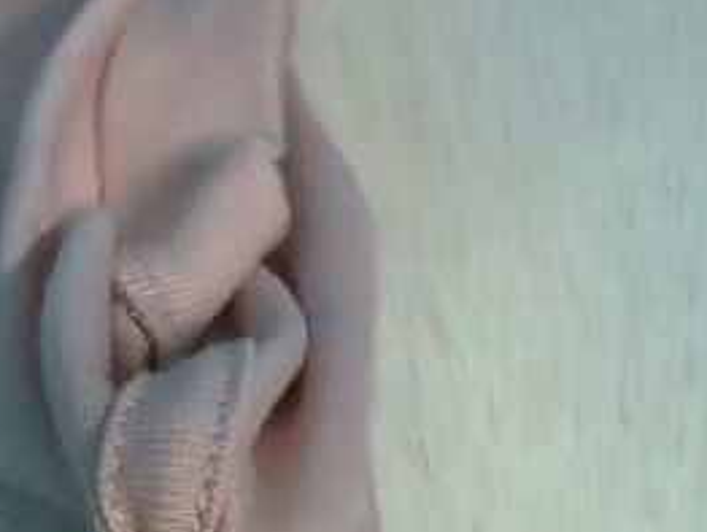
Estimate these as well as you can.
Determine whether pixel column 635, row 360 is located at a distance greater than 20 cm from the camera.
yes

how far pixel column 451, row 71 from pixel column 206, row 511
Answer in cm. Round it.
28 cm

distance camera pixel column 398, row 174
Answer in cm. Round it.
33 cm

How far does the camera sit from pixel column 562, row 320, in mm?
317 mm

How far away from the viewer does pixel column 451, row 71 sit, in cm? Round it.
35 cm

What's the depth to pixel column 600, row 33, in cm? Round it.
37 cm

